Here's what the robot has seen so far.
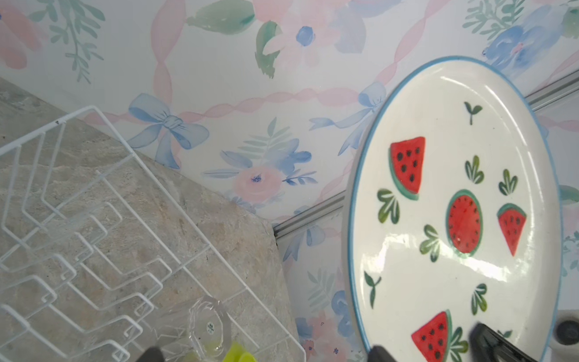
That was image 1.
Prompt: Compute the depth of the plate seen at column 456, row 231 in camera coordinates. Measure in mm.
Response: 200mm

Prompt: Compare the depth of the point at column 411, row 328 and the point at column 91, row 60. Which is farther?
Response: the point at column 91, row 60

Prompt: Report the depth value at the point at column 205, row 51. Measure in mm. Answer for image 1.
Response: 424mm

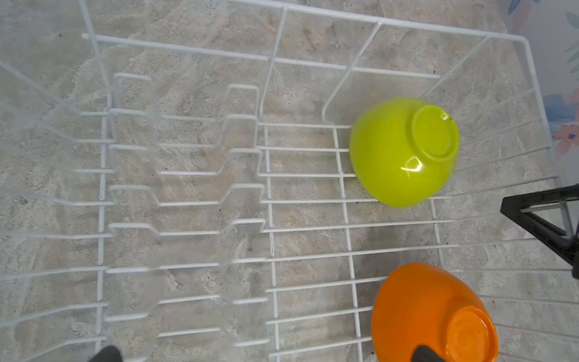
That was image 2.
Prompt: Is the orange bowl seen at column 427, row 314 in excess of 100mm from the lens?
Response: yes

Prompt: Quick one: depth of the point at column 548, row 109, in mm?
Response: 566mm

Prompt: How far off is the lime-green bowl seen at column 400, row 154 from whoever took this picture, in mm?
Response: 274mm

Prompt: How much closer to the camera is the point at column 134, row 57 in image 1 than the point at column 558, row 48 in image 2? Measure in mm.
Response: 141mm

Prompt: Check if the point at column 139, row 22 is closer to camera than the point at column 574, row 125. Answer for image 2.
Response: yes

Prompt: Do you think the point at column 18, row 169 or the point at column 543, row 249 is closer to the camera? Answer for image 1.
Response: the point at column 543, row 249

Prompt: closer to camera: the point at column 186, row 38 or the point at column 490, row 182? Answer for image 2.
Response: the point at column 186, row 38

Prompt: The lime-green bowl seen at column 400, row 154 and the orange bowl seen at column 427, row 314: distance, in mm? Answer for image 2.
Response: 128mm

